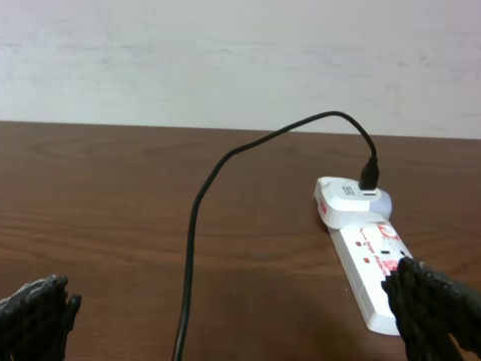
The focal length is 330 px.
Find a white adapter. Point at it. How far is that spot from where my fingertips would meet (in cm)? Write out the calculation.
Where the fingertips would meet: at (216, 298), depth ≈ 9.5 cm
White adapter: at (355, 210), depth ≈ 32.8 cm
Ahead = object depth - fingertip depth = 32.8 - 9.5 = 23.3 cm
Right of the fingertips ≈ 14.0 cm
Down from the fingertips ≈ -0.3 cm
Straight-line distance = √(ahead² + right² + down²) = √(23.3² + 14.0² + (-0.3)²) = 27.2 cm
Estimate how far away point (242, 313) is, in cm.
28.0
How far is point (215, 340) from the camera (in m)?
0.26
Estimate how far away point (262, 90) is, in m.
0.59
